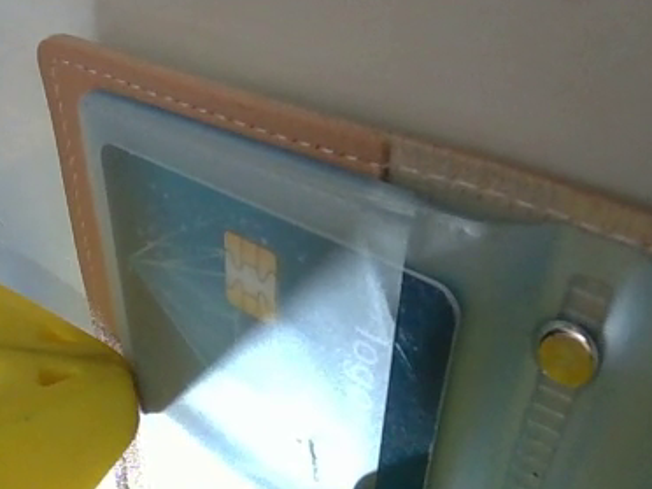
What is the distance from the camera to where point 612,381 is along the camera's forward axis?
0.063m

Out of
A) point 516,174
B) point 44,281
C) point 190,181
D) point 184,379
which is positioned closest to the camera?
point 516,174

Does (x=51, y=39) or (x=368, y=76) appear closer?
(x=368, y=76)

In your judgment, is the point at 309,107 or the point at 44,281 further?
the point at 44,281

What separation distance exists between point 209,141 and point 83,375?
1.98 inches

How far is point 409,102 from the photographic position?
70mm

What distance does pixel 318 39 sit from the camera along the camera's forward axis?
0.074 metres

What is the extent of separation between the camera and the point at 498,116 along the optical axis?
6.5 cm

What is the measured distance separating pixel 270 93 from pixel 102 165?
0.031 m

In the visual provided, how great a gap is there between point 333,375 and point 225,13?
0.147ft

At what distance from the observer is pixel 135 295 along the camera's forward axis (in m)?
0.106

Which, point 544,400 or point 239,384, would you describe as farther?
point 239,384

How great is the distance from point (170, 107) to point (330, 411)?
44mm

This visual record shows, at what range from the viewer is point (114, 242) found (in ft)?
0.339

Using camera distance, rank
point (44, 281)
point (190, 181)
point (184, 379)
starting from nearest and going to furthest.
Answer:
point (190, 181) < point (184, 379) < point (44, 281)

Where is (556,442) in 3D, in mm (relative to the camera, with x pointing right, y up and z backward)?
(23, -20, -69)

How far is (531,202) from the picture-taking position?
0.064 metres

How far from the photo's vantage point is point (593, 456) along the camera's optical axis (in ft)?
0.220

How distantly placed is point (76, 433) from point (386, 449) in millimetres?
52

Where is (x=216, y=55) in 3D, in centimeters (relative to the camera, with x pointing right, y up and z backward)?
(-1.3, 2.3, -8.4)

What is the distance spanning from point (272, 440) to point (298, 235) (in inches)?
1.41

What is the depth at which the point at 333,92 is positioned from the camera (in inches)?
2.98

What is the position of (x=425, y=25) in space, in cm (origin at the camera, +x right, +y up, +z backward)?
(0.9, 2.0, -6.6)
